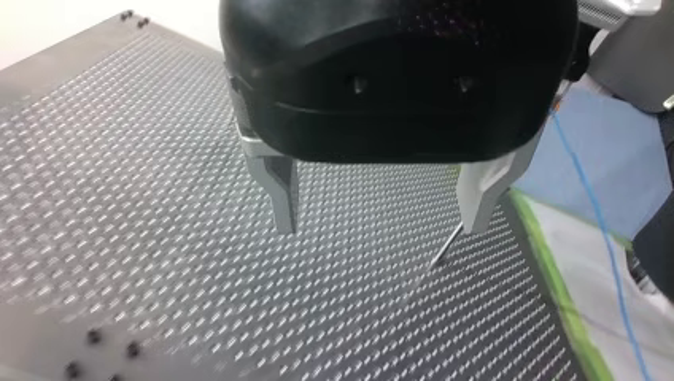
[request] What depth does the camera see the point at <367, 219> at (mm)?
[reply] 667 mm
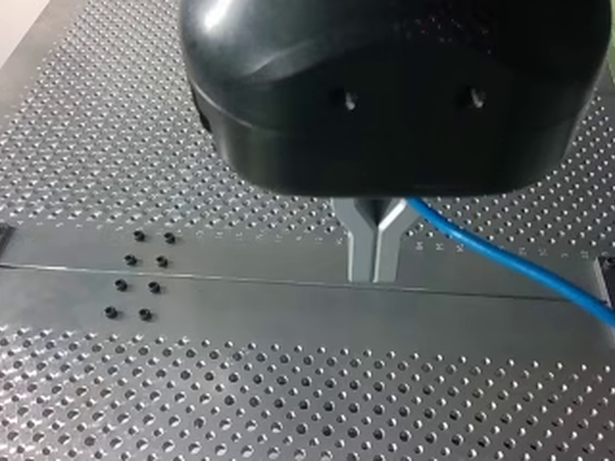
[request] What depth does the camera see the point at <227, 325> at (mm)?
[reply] 514 mm
